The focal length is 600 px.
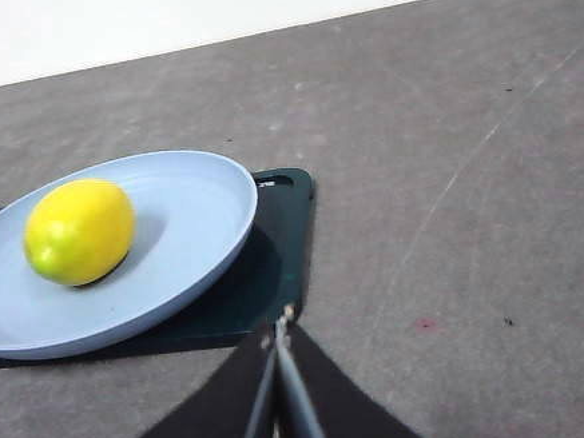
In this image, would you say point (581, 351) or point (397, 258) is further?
point (397, 258)

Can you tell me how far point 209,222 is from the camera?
37.9 centimetres

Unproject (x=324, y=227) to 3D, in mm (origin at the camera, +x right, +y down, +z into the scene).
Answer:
(20, 5, 370)

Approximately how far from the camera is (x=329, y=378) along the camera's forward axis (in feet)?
0.33

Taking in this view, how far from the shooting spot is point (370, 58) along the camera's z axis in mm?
589

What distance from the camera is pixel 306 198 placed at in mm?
389

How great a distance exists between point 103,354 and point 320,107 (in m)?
0.29

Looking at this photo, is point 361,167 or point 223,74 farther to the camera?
point 223,74

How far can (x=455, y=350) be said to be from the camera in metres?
0.27

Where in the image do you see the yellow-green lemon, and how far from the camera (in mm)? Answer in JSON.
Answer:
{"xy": [80, 233], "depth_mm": 327}

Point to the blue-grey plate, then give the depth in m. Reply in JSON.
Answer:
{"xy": [201, 207], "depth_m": 0.395}

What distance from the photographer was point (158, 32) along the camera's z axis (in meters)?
0.75

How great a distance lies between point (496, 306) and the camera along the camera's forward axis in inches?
11.28

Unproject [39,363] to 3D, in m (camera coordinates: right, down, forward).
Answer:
(-0.135, 0.078, 0.320)

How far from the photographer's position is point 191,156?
1.381ft

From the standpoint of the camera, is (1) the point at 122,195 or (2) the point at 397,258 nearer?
(2) the point at 397,258

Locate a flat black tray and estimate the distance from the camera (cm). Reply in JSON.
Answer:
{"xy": [266, 287], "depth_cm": 32.5}

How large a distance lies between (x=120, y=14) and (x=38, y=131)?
0.681 ft

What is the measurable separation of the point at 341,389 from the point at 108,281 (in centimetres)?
28.3

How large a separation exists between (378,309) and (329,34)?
45.2 centimetres
